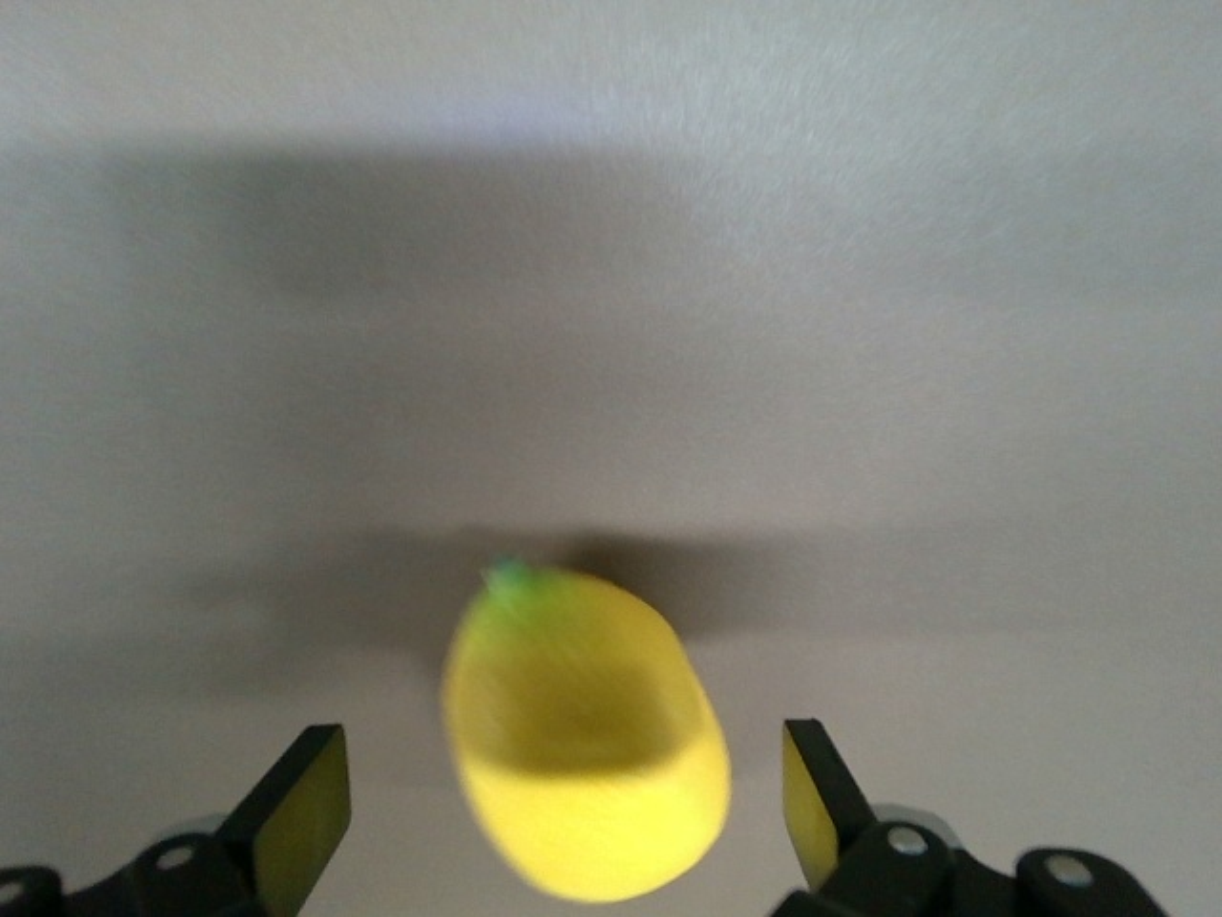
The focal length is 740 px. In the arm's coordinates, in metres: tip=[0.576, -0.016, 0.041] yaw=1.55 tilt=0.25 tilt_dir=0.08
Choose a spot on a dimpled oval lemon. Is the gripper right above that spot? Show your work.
Dimpled oval lemon: pixel (587, 744)
Spot straight below the gripper: (567, 730)
Gap right in the picture ≈ 0.005 m
Gap up in the picture ≈ 0.006 m
Picture right, in the arm's axes = (cos(yaw), sin(yaw)) = (cos(1.55), sin(1.55)) = (0.021, 1.000)
Picture up, in the arm's axes = (-sin(yaw), cos(yaw)) = (-1.000, 0.021)
Move = gap right * picture right + gap up * picture up = 0.005 * (0.021, 1.000) + 0.006 * (-1.000, 0.021) = (-0.006, 0.005) m
Target = tip + move = (0.576, -0.016) + (-0.006, 0.005) = (0.570, -0.011) m
Distance to move = sqrt((-0.006)^2 + 0.005^2) = 0.008 m
Lined up (within 0.02 m)? 0.008 < 0.02, so yes
